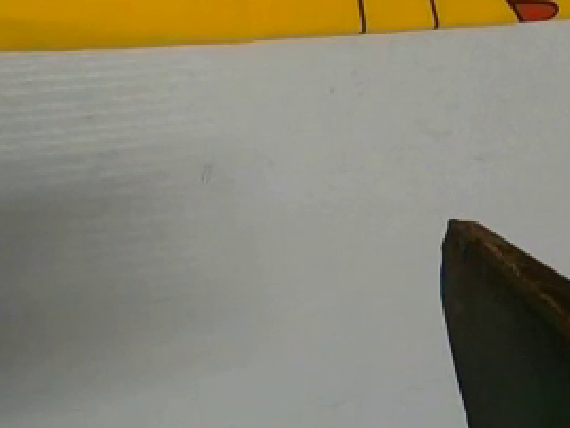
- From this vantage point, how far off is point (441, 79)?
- 13.3 in.
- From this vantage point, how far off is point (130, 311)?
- 12.2 in.
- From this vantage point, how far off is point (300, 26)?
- 11.9 in.
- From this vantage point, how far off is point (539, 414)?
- 4.2 in.
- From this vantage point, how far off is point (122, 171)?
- 11.5 in.
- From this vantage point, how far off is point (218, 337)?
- 13.0 in.
